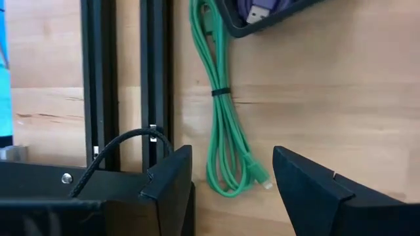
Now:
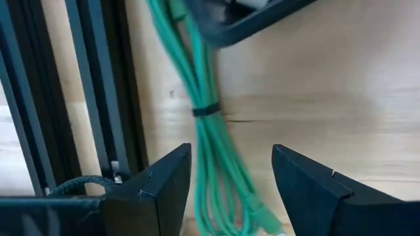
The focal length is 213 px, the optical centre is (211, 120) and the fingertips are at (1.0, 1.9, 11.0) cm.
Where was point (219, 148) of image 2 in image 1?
[229, 120]
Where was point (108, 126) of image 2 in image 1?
[152, 101]
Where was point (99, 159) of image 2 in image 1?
[142, 124]
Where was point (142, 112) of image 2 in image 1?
[174, 95]
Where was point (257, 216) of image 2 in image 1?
[252, 168]
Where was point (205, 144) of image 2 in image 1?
[219, 117]
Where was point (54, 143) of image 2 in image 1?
[111, 114]
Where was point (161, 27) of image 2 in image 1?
[197, 35]
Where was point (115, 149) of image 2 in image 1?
[155, 117]
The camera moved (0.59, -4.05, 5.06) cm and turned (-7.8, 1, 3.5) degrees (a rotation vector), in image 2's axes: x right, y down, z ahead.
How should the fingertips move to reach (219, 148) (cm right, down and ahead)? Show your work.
In image 1: (229, 120)
Lens distortion: small
Corrected for the turn = (229, 120) rotated by (7.8, -1, -3.5) degrees = (224, 90)
Disparity in y = 90 − 148 = -58 px
Pixels from centre = 90 − 120 = -30 px
Depth = (focal length × move down − pixels from centre × move ahead) / disparity = (213 × (-4.05) − (-30) × 5.06) / (-58) = (-862.65 − (-151.8)) / (-58) = -710.85 / (-58) = 12.3 cm
Right of the camera = (x − centre x) × depth / focal length = (219 − 211) × 12.3 / 213 = 0.5 cm
Down from the camera = (y − centre y) × depth / focal length = (148 − 120) × 12.3 / 213 = 1.6 cm
From the fingertips = (right, down, depth) − fingertips = (0.5, 1.6, 12.3) − (1.0, 1.9, 11.0) = (-0.5, -0.3, 1.3) cm
Between the fingers? maybe
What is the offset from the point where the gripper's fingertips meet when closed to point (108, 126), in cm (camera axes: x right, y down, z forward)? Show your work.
In image 1: (152, 101)
Lens distortion: small
Corrected for the turn = (152, 101) rotated by (7.8, -1, -3.5) degrees = (145, 75)
Disparity in y = 75 − 126 = -51 px
Pixels from centre = 75 − 120 = -45 px
Depth = (focal length × move down − pixels from centre × move ahead) / disparity = (213 × (-4.05) − (-45) × 5.06) / (-51) = (-862.65 − (-227.7)) / (-51) = -634.95 / (-51) = 12.5 cm
Right of the camera = (x − centre x) × depth / focal length = (108 − 211) × 12.5 / 213 = -6.0 cm
Down from the camera = (y − centre y) × depth / focal length = (126 − 120) × 12.5 / 213 = 0.4 cm
From the fingertips = (right, down, depth) − fingertips = (-6.0, 0.4, 12.5) − (1.0, 1.9, 11.0) = (-7.0, -1.5, 1.5) cm
Between the fingers? no
